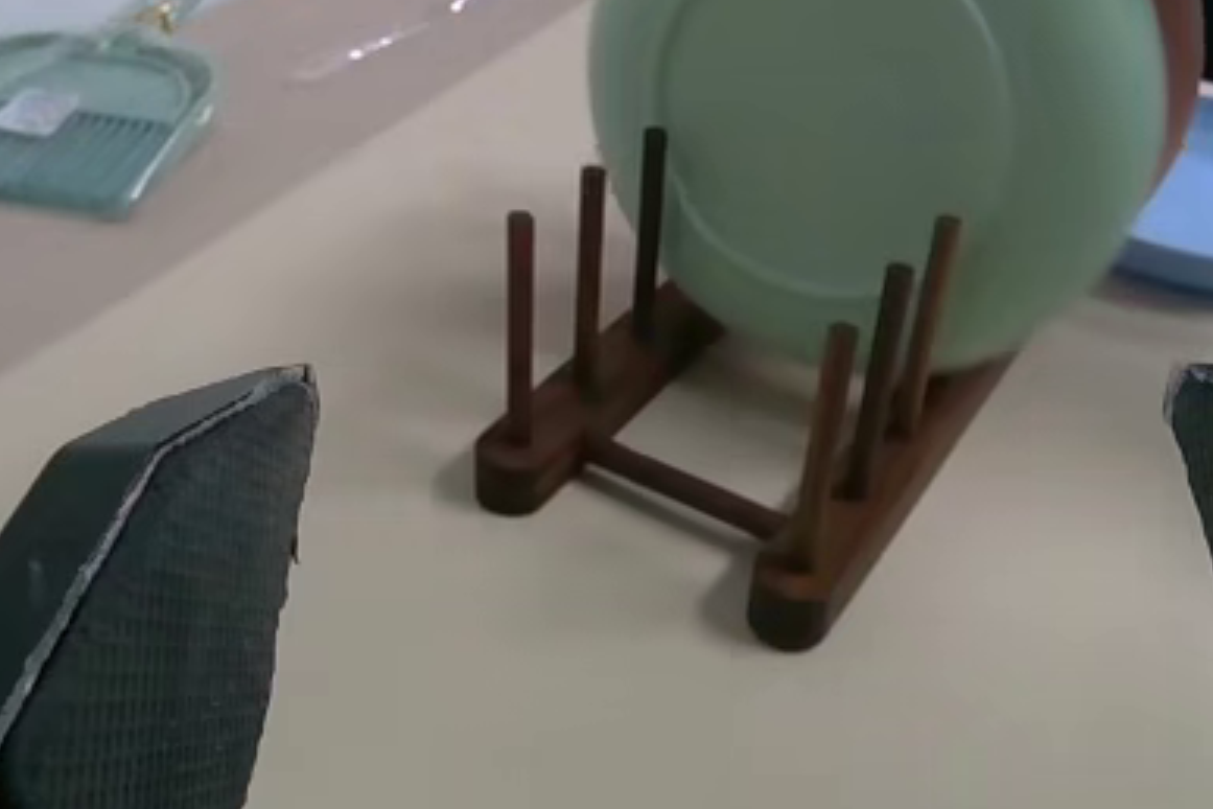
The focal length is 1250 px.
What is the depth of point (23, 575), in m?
0.066
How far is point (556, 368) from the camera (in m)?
0.439
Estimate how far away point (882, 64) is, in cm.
35.4
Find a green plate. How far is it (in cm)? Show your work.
Location: (876, 14)
Opposite edges: (590, 49), (1165, 97)
Span in pixels = √((1165 − 590)² + (97 − 49)²) = 577 px
Actual span ≈ 17.6 cm
Depth = focal length × actual span ÷ span in pixels = 1250 × 17.6 ÷ 577 = 38.1 cm
